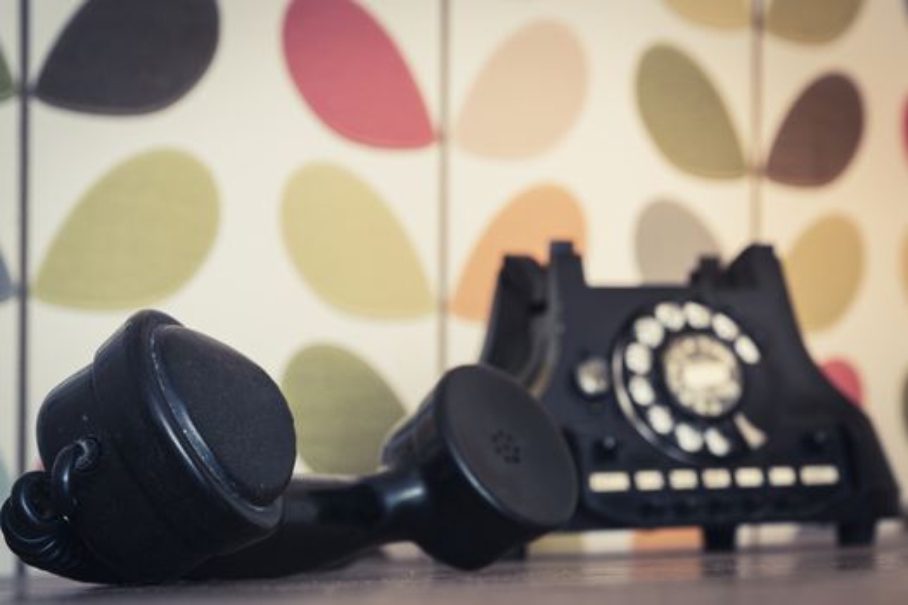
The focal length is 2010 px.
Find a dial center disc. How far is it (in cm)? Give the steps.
Location: (703, 374)
Edges: (675, 337), (728, 410)
Apparent size = √((728 - 675)² + (410 - 337)²) = 90 px
Actual size ≈ 4.7 cm
Depth = focal length × actual size / apparent size = 2010 × 4.7 / 90 = 105.0 cm
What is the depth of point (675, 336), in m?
1.04
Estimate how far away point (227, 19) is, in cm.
107.5
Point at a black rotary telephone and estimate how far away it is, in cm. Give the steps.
Location: (690, 400)
Edges: (497, 299), (898, 510)
Apparent size = √((898 - 497)² + (510 - 299)²) = 453 px
Actual size ≈ 23.3 cm
Depth = focal length × actual size / apparent size = 2010 × 23.3 / 453 = 103.4 cm
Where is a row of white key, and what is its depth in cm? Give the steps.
Location: (715, 477)
Edges: (590, 481), (837, 474)
Apparent size = √((837 - 590)² + (481 - 474)²) = 247 px
Actual size ≈ 12.5 cm
Depth = focal length × actual size / apparent size = 2010 × 12.5 / 247 = 101.7 cm
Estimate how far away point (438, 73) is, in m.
1.13
